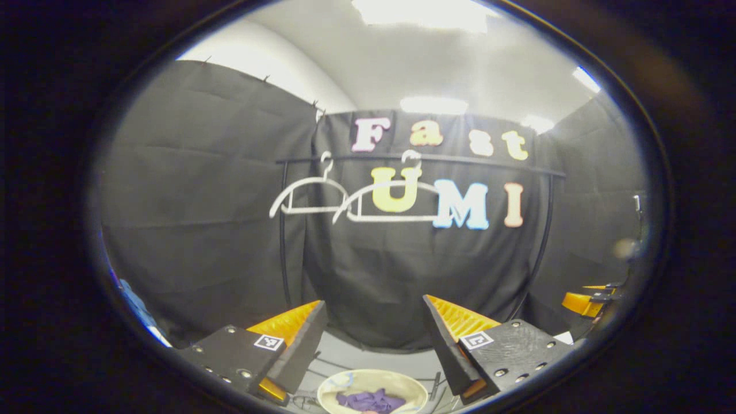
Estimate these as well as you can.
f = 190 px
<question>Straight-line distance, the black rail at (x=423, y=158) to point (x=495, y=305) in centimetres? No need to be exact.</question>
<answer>approx. 106 cm</answer>
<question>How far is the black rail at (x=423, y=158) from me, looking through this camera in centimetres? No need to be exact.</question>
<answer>approx. 44 cm</answer>
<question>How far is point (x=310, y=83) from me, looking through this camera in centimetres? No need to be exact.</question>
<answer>approx. 155 cm</answer>
